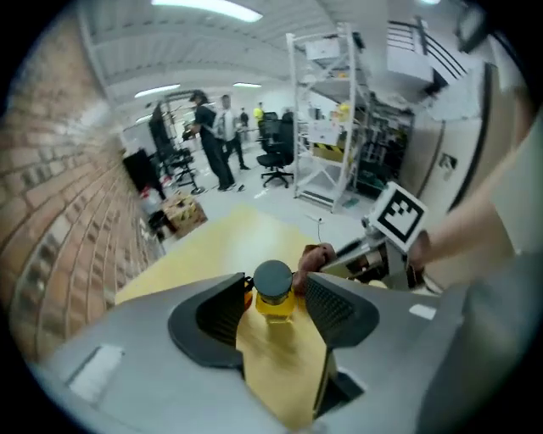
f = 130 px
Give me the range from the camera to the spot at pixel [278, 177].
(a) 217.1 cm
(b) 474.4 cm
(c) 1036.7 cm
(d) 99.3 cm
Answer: a
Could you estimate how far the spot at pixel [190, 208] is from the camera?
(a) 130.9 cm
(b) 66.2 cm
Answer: a
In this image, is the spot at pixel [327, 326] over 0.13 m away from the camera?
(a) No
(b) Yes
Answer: a
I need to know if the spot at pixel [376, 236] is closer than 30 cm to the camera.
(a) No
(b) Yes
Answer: b
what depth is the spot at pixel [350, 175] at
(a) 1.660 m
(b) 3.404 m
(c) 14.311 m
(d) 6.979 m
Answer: a
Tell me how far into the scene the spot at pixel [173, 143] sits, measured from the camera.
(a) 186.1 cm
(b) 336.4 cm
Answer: a
